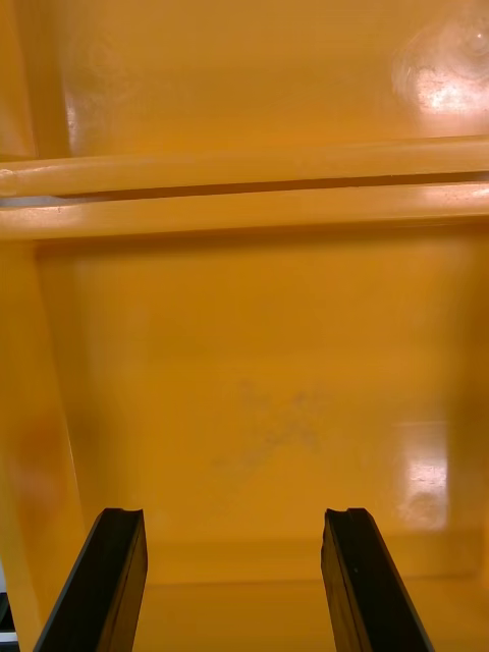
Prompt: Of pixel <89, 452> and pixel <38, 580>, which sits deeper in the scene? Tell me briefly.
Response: Pixel <89, 452> lies farther out.

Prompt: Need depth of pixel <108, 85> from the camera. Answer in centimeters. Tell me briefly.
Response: Looks like 22.6 cm.

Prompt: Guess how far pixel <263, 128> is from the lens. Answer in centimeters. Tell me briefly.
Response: The depth is 23.2 cm.

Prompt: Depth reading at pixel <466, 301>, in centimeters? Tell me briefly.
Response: 25.7 cm, roughly.

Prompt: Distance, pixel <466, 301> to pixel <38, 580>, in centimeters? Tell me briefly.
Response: It's about 31.7 cm.

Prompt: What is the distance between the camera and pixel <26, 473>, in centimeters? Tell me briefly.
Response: Roughly 23.4 cm from the viewpoint.

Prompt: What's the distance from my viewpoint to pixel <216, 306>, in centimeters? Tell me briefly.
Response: Its depth is about 25.8 cm.

